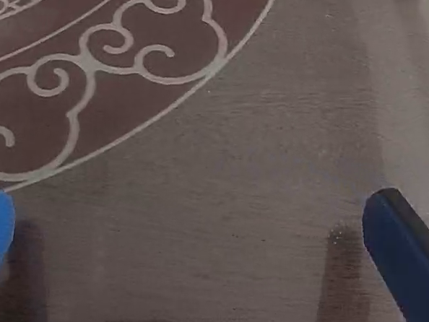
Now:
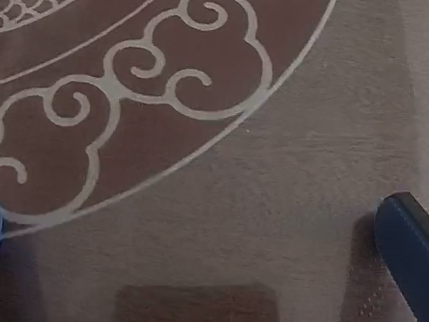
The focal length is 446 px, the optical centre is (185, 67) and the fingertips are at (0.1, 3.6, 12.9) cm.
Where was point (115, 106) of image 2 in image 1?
[91, 78]
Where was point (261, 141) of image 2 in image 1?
[220, 99]
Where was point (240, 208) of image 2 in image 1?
[205, 154]
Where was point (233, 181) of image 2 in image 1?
[197, 133]
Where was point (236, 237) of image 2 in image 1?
[205, 180]
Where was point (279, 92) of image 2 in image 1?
[234, 59]
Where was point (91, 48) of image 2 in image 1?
[67, 33]
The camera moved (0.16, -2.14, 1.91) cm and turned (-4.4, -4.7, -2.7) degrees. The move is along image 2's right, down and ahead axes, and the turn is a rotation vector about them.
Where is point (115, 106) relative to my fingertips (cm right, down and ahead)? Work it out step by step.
Match in image 1: (91, 78)
Lens distortion: small
Without the rotation = (91, 78) rotated by (4.4, 4.7, 2.7) degrees = (129, 40)
Shift in y = 40 - 106 = -66 px
Pixels from centre = 40 - 67 = -27 px
Depth = (focal length × move down - pixels from centre × move ahead) / shift = (446 × (-2.14) - (-27) × 1.91) / (-66) = (-954.44 - (-51.57)) / (-66) = -902.87 / (-66) = 13.7 cm
Right of the camera = (x - centre x) × depth / focal length = (115 - 185) × 13.7 / 446 = -2.2 cm
Down from the camera = (y - centre y) × depth / focal length = (106 - 67) × 13.7 / 446 = 1.2 cm
Offset = (right, down, depth) - fingertips = (-2.2, 1.2, 13.7) - (0.1, 3.6, 12.9) = (-2.3, -2.4, 0.8) cm
Between the fingers? no
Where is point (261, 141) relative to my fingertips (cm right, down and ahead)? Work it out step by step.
Match in image 1: (220, 99)
Lens distortion: small
Without the rotation = (220, 99) rotated by (4.4, 4.7, 2.7) degrees = (256, 67)
Shift in y = 67 - 141 = -74 px
Pixels from centre = 67 - 67 = 0 px
Depth = (focal length × move down - pixels from centre × move ahead) / shift = (446 × (-2.14) - 0 × 1.91) / (-74) = (-954.44 - 0) / (-74) = -954.44 / (-74) = 12.9 cm
Right of the camera = (x - centre x) × depth / focal length = (261 - 185) × 12.9 / 446 = 2.2 cm
Down from the camera = (y - centre y) × depth / focal length = (141 - 67) × 12.9 / 446 = 2.1 cm
Offset = (right, down, depth) - fingertips = (2.2, 2.1, 12.9) - (0.1, 3.6, 12.9) = (2.1, -1.5, 0.0) cm
Between the fingers? maybe
